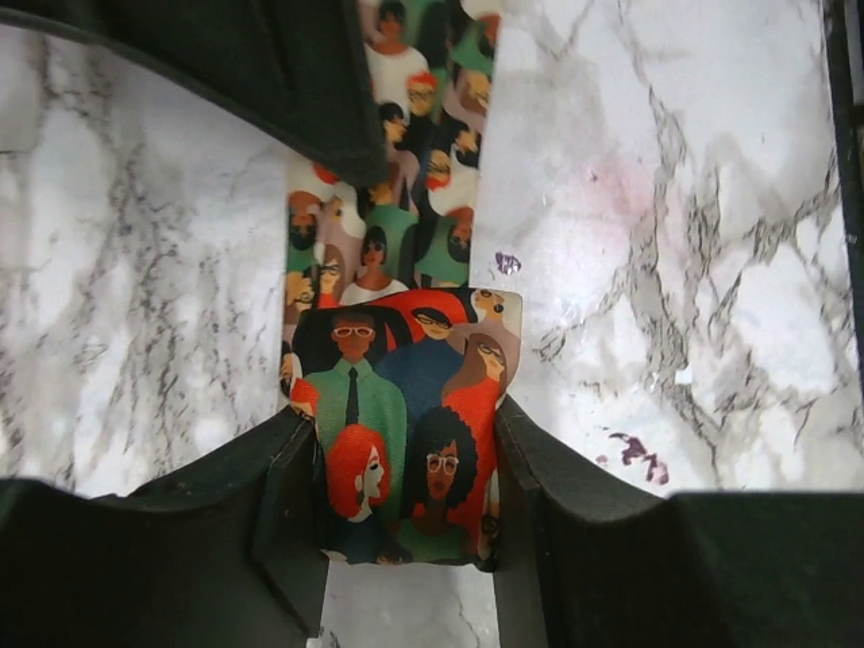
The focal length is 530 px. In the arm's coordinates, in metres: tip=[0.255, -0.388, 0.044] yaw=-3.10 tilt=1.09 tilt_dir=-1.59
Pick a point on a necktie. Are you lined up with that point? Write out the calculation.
Necktie: pixel (353, 411)
Where the gripper would land if it went straight down: (413, 397)
Gap right in the image ~ -0.014 m
Gap up in the image ~ -0.006 m
Image right, in the arm's axes = (cos(yaw), sin(yaw)) = (cos(-3.10), sin(-3.10)) = (-0.999, -0.042)
Image up, in the arm's axes = (-sin(yaw), cos(yaw)) = (0.042, -0.999)
Move = gap right * image right + gap up * image up = -0.014 * (-0.999, -0.042) + (-0.006) * (0.042, -0.999) = (0.014, 0.007) m
New position = tip + move = (0.255, -0.388) + (0.014, 0.007) = (0.269, -0.381) m
Distance to move = sqrt(0.014**2 + 0.007**2) = 0.016 m
Lined up (within 0.02 m)? 0.016 < 0.02, so yes
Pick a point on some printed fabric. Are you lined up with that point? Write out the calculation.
Printed fabric: pixel (380, 255)
Where the gripper would land if it went straight down: (413, 397)
Gap right in the image ~ -0.010 m
Gap up in the image ~ 0.050 m
Image right, in the arm's axes = (cos(yaw), sin(yaw)) = (cos(-3.10), sin(-3.10)) = (-0.999, -0.042)
Image up, in the arm's axes = (-sin(yaw), cos(yaw)) = (0.042, -0.999)
Move = gap right * image right + gap up * image up = -0.010 * (-0.999, -0.042) + 0.050 * (0.042, -0.999) = (0.012, -0.050) m
New position = tip + move = (0.255, -0.388) + (0.012, -0.050) = (0.267, -0.438) m
Distance to move = sqrt(0.012**2 + (-0.050)**2) = 0.051 m
Lined up (within 0.02 m)? 0.051 >= 0.02, so no
